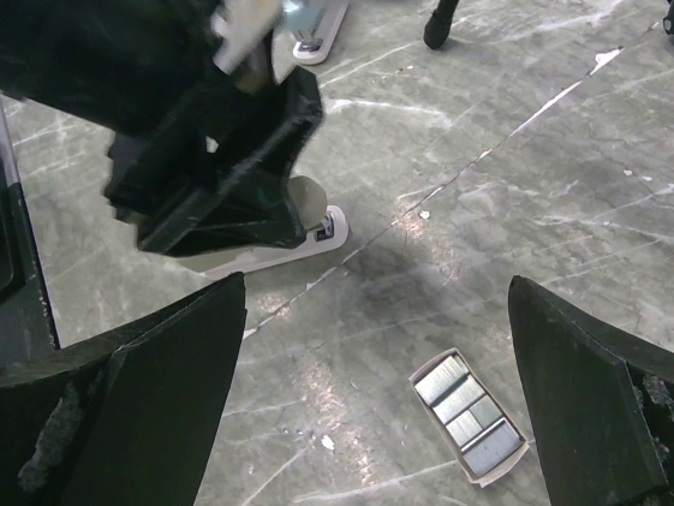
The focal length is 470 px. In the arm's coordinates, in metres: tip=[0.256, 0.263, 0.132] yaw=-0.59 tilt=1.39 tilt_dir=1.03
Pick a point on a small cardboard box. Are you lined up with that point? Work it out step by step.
Small cardboard box: pixel (510, 462)
Where the gripper would land if lowered straight down: (440, 366)
Gap right in the picture ≈ 0.028 m
Gap up in the picture ≈ -0.044 m
Picture right, in the arm's axes = (cos(yaw), sin(yaw)) = (cos(-0.59), sin(-0.59)) = (0.831, -0.556)
Picture up, in the arm's axes = (-sin(yaw), cos(yaw)) = (0.556, 0.831)
Move = gap right × picture right + gap up × picture up = 0.028 × (0.831, -0.556) + (-0.044) × (0.556, 0.831) = (-0.001, -0.052) m
Goal = tip + move = (0.256, 0.263) + (-0.001, -0.052) = (0.255, 0.211) m
Distance to move = √((-0.001)² + (-0.052)²) = 0.052 m
Lined up (within 0.02 m)? 0.052 ≥ 0.02, so no
